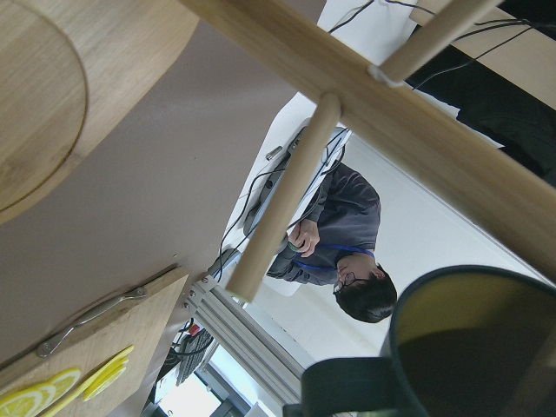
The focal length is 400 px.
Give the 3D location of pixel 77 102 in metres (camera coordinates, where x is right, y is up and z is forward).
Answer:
(-0.105, 0.057, 0.210)

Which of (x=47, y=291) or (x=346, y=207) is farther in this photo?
(x=346, y=207)

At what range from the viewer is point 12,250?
10.16 inches

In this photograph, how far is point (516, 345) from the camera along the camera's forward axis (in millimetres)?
159

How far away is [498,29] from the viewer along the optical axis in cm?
78.3

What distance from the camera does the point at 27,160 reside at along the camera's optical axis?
0.210 meters

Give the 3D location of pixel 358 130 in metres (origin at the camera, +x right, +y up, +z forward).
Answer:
(0.030, 0.030, 0.151)

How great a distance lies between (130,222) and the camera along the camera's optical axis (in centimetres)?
34.6

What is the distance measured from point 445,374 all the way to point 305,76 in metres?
0.136

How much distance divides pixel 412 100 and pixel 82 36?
0.498ft

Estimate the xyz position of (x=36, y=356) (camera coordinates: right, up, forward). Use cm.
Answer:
(-21.6, -13.0, 35.8)

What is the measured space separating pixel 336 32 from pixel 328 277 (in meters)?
1.153

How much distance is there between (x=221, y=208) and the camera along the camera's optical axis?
0.481 m

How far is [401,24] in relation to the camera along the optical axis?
841 mm

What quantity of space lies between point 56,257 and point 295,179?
0.238 meters

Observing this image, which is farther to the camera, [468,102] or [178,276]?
[468,102]

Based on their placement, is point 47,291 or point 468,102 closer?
point 47,291

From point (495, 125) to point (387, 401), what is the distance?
127.1cm

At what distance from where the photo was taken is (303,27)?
0.153 m

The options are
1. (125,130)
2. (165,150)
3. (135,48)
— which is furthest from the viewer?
(165,150)

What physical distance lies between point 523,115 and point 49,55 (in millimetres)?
1218

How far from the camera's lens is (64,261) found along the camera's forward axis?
0.310 metres

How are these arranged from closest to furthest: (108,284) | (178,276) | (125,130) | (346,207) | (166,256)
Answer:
(125,130), (108,284), (166,256), (178,276), (346,207)
